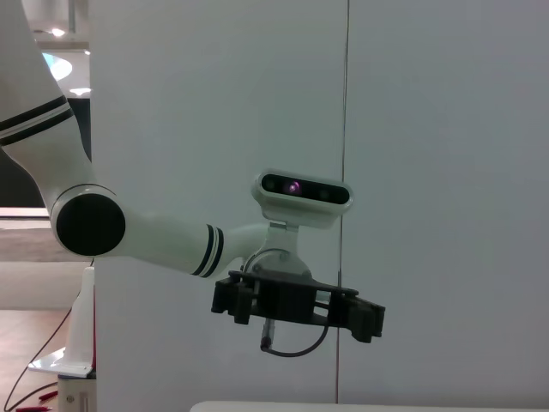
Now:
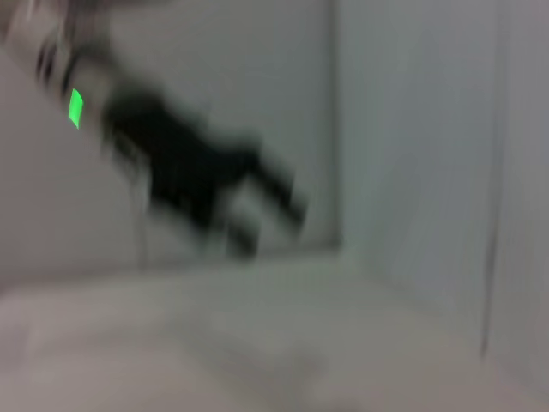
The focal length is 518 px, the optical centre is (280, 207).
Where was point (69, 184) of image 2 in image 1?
hidden
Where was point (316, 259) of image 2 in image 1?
out of view
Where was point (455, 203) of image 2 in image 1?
out of view
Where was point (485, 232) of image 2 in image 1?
out of view
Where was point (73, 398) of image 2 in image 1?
out of view
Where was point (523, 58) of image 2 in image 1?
out of view
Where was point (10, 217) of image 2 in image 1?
[211, 330]
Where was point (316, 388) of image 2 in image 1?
out of view
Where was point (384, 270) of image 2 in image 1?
out of view
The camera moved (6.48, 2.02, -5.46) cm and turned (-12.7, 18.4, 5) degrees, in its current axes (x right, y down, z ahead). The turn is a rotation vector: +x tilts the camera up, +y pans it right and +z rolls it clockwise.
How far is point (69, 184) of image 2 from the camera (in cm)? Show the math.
Same point in image 1: hidden, so can't triangulate
Depth ≈ 82.5 cm
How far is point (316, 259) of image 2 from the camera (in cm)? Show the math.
Same point in image 1: out of view, so can't triangulate
Depth ≈ 94.6 cm
